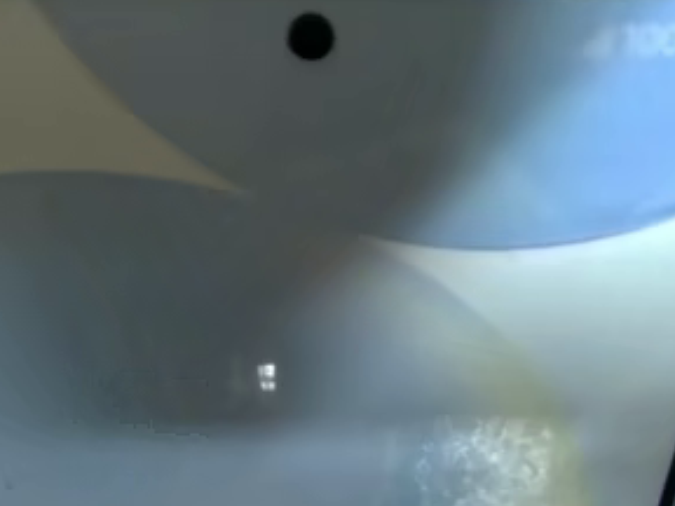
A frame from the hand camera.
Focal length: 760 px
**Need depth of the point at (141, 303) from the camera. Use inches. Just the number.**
2.8

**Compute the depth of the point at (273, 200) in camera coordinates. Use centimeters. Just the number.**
6.6

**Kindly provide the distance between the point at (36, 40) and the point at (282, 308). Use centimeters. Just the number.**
3.0

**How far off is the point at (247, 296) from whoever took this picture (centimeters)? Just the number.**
7.0

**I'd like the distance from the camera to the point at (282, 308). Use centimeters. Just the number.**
7.0

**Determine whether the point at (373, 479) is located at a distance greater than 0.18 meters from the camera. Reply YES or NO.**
NO

